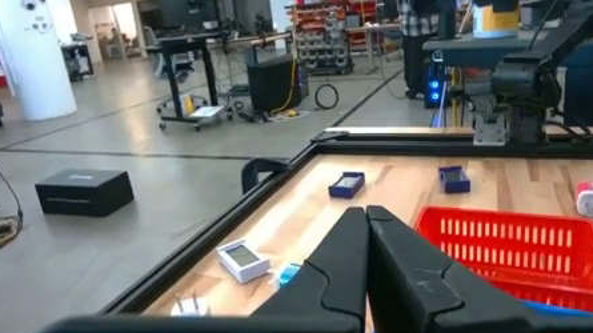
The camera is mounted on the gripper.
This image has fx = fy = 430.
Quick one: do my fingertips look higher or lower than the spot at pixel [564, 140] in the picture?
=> Lower
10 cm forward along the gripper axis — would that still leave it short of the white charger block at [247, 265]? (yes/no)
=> Yes
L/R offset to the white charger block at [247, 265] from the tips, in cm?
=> Left by 9.2 cm
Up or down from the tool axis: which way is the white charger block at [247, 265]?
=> Down
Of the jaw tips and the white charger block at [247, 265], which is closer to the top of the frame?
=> The jaw tips
